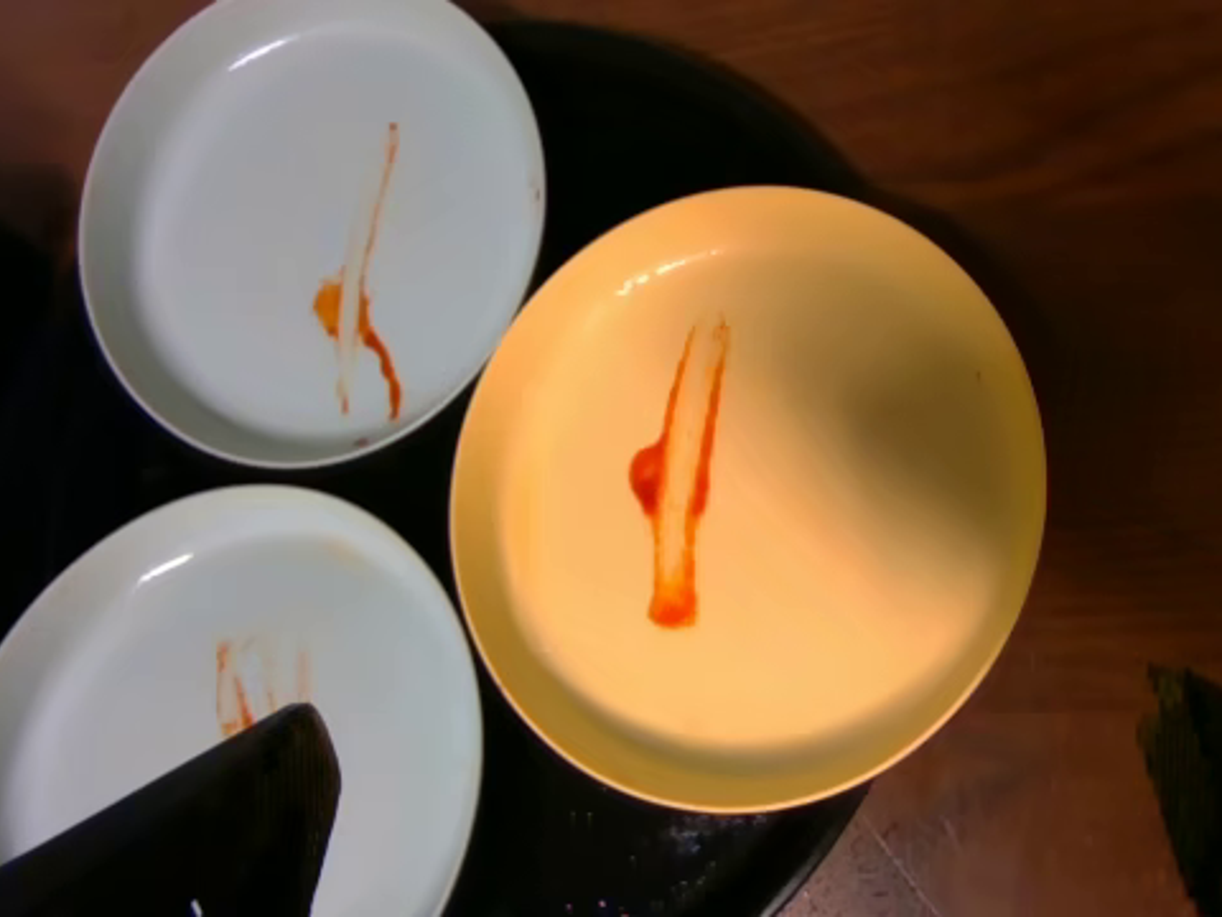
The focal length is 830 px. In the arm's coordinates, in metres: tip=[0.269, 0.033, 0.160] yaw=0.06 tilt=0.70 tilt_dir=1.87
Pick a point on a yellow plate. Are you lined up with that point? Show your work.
Yellow plate: at (762, 309)
Spot straight below the gripper: (821, 703)
Error right in the picture ≈ -0.016 m
Error up in the picture ≈ 0.122 m
Picture right, in the arm's axes = (cos(yaw), sin(yaw)) = (cos(0.06), sin(0.06)) = (0.998, 0.060)
Picture up, in the arm's axes = (-sin(yaw), cos(yaw)) = (-0.060, 0.998)
Move = error right × picture right + error up × picture up = -0.016 × (0.998, 0.060) + 0.122 × (-0.060, 0.998) = (-0.023, 0.121) m
New position = tip + move = (0.269, 0.033) + (-0.023, 0.121) = (0.246, 0.154) m
Distance to move = √((-0.023)² + 0.121²) = 0.123 m
Lined up (within 0.02 m)? 0.123 ≥ 0.02, so no
